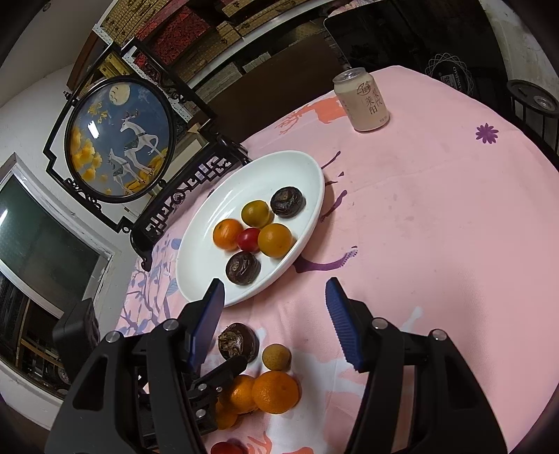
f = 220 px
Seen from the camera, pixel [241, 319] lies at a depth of 0.222 m.
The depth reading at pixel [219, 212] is 0.375 m.
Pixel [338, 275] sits 0.188 m from the camera.
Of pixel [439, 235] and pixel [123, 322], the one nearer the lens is pixel [439, 235].
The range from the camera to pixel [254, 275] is 0.234 m.
